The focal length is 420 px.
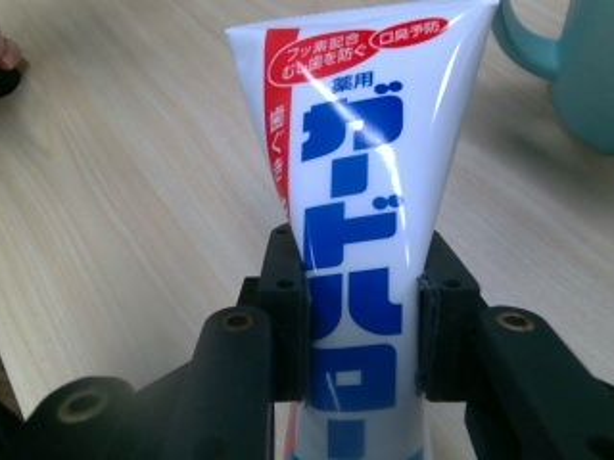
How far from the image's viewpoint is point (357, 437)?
7.7 centimetres

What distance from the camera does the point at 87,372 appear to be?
7.50 inches

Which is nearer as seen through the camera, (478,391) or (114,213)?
(478,391)

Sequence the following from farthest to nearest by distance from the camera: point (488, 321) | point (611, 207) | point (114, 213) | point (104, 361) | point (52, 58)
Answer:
point (52, 58) > point (114, 213) > point (104, 361) > point (611, 207) > point (488, 321)

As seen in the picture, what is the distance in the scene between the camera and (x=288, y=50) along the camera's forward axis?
7.5 cm

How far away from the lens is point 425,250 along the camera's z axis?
0.250 feet

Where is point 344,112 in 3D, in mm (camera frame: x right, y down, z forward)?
(7, -20, 72)

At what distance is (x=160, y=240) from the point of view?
0.21 m

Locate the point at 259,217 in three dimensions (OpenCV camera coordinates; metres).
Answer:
(-0.022, -0.006, 0.200)

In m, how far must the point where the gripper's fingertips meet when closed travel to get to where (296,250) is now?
0.03

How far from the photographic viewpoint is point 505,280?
0.16m

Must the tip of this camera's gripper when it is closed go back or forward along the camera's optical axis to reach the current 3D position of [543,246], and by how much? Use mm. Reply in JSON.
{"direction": "forward", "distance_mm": 52}

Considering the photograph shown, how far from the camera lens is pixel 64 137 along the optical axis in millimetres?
251

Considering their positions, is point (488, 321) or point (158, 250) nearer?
point (488, 321)

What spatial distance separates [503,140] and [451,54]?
5.14 inches

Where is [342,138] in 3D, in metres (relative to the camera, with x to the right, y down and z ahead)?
(0.006, -0.016, 0.072)

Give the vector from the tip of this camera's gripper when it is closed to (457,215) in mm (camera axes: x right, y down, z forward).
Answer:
(54, -13, 65)

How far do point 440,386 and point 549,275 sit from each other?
109mm

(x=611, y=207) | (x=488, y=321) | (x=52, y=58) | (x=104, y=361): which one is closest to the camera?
(x=488, y=321)

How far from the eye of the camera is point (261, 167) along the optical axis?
0.21 m

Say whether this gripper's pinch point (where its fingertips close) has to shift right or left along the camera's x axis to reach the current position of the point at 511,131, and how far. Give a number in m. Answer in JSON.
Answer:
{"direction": "right", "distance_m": 0.081}

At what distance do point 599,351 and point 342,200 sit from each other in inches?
5.19

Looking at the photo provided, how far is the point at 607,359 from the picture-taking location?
14.5 centimetres

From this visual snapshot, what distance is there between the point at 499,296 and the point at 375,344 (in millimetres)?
104

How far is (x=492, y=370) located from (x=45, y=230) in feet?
0.78

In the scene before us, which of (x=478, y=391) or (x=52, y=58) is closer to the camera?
(x=478, y=391)

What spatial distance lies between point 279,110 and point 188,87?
188mm
